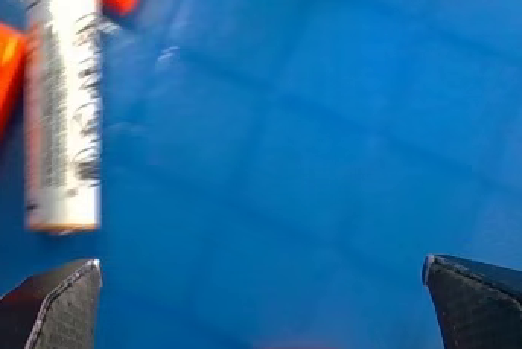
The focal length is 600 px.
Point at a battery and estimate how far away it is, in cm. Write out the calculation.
Pixel: (63, 99)
Opposite edges: (25, 107), (101, 107)
Span in the image = 101 - 25 = 76 px
Real span ≈ 1.5 cm
Depth = focal length × real span / span in the image = 600 × 1.5 / 76 = 11.8 cm
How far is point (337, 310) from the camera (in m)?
0.126
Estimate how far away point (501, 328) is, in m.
0.079
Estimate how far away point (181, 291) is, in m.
0.123
